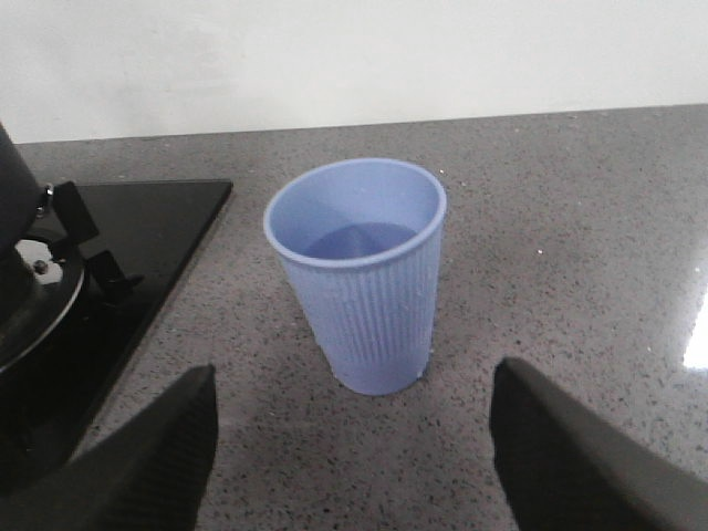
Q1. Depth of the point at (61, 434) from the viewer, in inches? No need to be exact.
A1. 12 in

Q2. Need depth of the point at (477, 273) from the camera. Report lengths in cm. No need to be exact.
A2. 35 cm

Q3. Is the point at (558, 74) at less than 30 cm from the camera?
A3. no

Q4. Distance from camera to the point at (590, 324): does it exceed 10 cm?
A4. yes

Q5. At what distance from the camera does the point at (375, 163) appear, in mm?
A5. 273 mm

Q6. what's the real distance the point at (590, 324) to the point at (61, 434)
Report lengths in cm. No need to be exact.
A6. 30 cm

